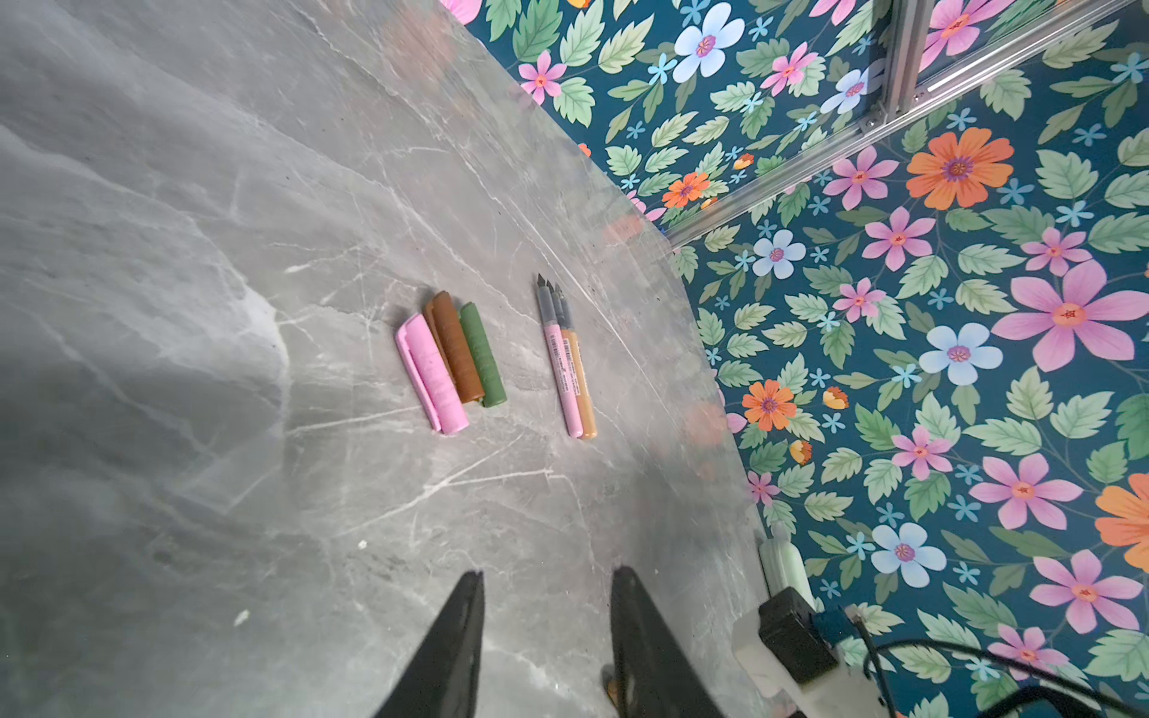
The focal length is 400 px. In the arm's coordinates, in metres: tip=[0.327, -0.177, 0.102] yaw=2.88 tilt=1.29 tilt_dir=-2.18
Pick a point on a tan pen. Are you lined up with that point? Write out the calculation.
Tan pen: at (560, 305)
Spot straight below the gripper: (344, 632)
Error right in the picture ≈ 0.100 m
Error up in the picture ≈ 0.215 m
Picture right, in the arm's axes = (cos(yaw), sin(yaw)) = (cos(2.88), sin(2.88)) = (-0.966, 0.259)
Picture up, in the arm's axes = (-sin(yaw), cos(yaw)) = (-0.259, -0.966)
Move = error right × picture right + error up × picture up = 0.100 × (-0.966, 0.259) + 0.215 × (-0.259, -0.966) = (-0.152, -0.182) m
New position = tip + move = (0.327, -0.177) + (-0.152, -0.182) = (0.175, -0.359) m
Distance to move = √((-0.152)² + (-0.182)²) = 0.237 m
Lined up (within 0.02 m)? 0.237 ≥ 0.02, so no
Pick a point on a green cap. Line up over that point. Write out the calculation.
Green cap: at (468, 315)
Spot straight below the gripper: (344, 632)
Error right in the picture ≈ 0.017 m
Error up in the picture ≈ 0.143 m
Picture right, in the arm's axes = (cos(yaw), sin(yaw)) = (cos(2.88), sin(2.88)) = (-0.966, 0.259)
Picture up, in the arm's axes = (-sin(yaw), cos(yaw)) = (-0.259, -0.966)
Move = error right × picture right + error up × picture up = 0.017 × (-0.966, 0.259) + 0.143 × (-0.259, -0.966) = (-0.053, -0.134) m
New position = tip + move = (0.327, -0.177) + (-0.053, -0.134) = (0.274, -0.311) m
Distance to move = √((-0.053)² + (-0.134)²) = 0.144 m
Lined up before moving (within 0.02 m)? 0.144 ≥ 0.02, so no
